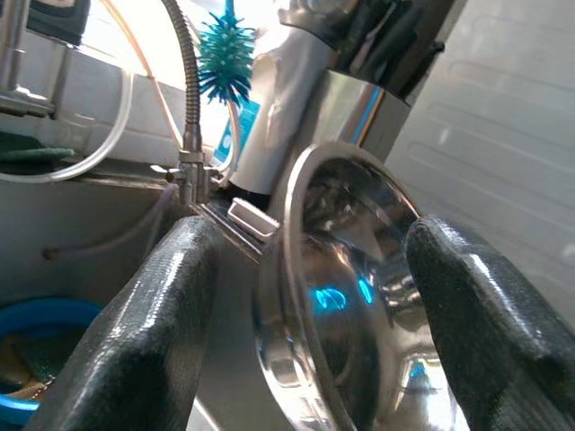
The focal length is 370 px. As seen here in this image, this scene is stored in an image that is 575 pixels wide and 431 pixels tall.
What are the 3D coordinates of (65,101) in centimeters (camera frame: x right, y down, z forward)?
(-25.8, -13.0, 40.6)

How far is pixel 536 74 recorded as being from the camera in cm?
57.4

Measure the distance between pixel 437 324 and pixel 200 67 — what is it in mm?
327

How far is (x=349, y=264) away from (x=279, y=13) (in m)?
0.412

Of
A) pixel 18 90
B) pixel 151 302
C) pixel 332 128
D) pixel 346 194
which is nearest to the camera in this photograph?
pixel 151 302

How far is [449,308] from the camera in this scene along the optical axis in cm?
7.6

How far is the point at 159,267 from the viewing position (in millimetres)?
69

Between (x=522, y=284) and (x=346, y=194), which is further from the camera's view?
(x=346, y=194)

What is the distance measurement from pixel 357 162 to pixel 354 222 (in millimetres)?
33

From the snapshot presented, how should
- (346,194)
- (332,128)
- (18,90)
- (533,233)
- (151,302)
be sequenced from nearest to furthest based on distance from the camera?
(151,302) < (346,194) < (18,90) < (332,128) < (533,233)

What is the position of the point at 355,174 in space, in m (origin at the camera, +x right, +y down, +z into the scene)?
(0.030, -0.018, 0.163)

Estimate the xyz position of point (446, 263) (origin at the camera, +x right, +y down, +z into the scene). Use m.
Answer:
(0.034, 0.011, 0.078)

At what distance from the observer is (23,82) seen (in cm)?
35.9

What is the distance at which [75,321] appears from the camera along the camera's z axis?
44.6 cm

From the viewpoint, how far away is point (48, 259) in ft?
1.395

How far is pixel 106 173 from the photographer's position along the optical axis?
0.437 m

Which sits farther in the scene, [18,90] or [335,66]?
[335,66]

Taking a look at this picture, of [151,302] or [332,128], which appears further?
[332,128]

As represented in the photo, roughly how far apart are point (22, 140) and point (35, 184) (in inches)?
1.90

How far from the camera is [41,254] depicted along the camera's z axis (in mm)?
418

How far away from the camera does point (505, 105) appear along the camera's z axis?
23.53 inches

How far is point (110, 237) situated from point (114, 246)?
0.017 metres

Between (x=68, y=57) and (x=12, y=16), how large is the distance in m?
0.067
